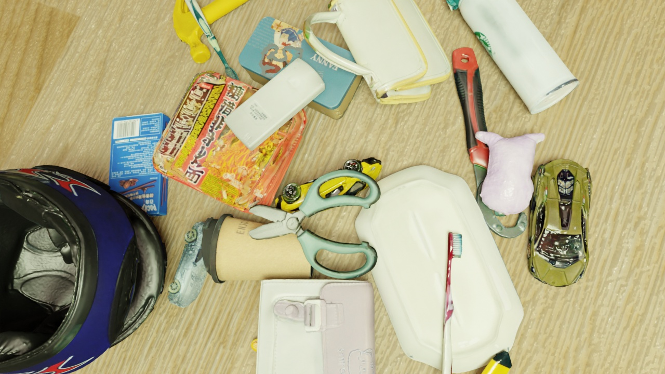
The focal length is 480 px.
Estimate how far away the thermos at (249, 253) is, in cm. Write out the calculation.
Opposite edges: (200, 250), (300, 245)
Real size across the view ≈ 13.2 cm
Size in pixels = √((300 − 200)² + (250 − 245)²) = 100 px
Distance = focal length × real size ÷ size in pixels = 480 × 13.2 ÷ 100 = 63.4 cm
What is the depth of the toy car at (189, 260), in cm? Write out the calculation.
Opposite edges: (203, 222), (177, 306)
Real size across the view ≈ 12.1 cm
Size in pixels = √((203 − 177)² + (306 − 222)²) = 88 px
Distance = focal length × real size ÷ size in pixels = 480 × 12.1 ÷ 88 = 66.0 cm
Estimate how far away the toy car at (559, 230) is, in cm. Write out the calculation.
Opposite edges: (561, 159), (557, 286)
Real size across the view ≈ 15.7 cm
Size in pixels = √((561 − 557)² + (286 − 159)²) = 127 px
Distance = focal length × real size ÷ size in pixels = 480 × 15.7 ÷ 127 = 59.3 cm
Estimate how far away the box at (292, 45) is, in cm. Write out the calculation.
Opposite edges: (248, 40), (355, 91)
Real size across the view ≈ 17.0 cm
Size in pixels = √((355 − 248)² + (91 − 40)²) = 119 px
Distance = focal length × real size ÷ size in pixels = 480 × 17.0 ÷ 119 = 68.6 cm
